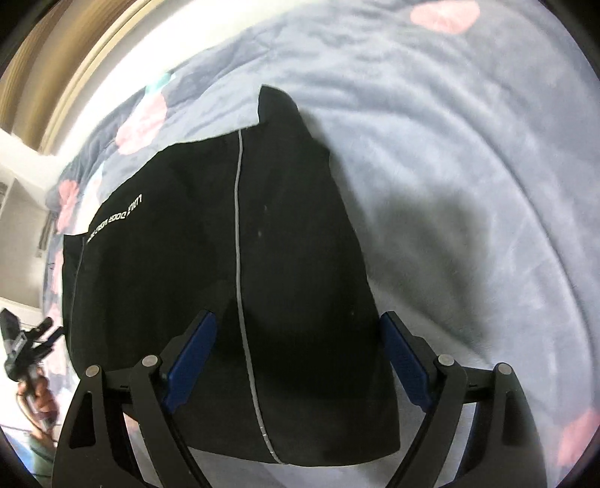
<question>In this picture, how far from the camera is the point at <438, 170>? Don't use digits.</question>
<answer>seventeen centimetres</answer>
<question>How far is the point at <125, 247> located from the point at <438, 170>? Don't use digits.</question>
<answer>twenty-eight centimetres</answer>
<question>Taking depth into account, what's the distance between the point at <357, 145> and the point at <135, 240>? Don't use digits.</question>
<answer>twenty-two centimetres</answer>
<question>please estimate depth for the point at <157, 243>
Don't use digits.</question>
<answer>sixteen centimetres</answer>
